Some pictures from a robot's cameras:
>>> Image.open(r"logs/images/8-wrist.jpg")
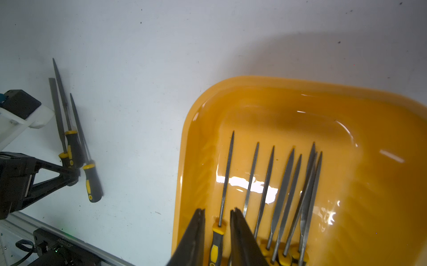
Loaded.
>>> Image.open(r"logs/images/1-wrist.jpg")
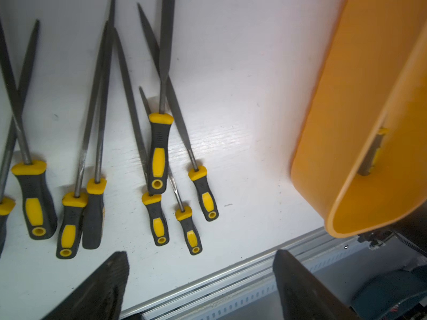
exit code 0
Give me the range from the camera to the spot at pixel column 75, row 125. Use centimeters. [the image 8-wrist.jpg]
25.2

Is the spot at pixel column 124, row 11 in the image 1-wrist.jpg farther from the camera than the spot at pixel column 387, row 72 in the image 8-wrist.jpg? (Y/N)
N

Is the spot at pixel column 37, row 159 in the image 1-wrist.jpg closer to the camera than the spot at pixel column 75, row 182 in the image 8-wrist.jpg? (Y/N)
Y

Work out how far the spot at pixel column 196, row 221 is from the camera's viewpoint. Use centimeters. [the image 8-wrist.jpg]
8.2

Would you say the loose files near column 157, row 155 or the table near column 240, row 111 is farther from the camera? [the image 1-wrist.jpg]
table

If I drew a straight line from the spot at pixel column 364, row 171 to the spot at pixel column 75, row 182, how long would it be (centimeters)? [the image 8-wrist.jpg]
41.2

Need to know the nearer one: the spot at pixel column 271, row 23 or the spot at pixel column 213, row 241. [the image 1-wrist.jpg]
spot at pixel column 271, row 23

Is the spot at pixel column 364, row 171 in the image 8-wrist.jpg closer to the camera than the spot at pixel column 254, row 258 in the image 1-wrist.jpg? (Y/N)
Y

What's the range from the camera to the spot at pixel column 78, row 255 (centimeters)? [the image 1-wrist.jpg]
16.6

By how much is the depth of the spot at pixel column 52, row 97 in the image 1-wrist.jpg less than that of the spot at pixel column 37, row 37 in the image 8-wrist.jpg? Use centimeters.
14.0

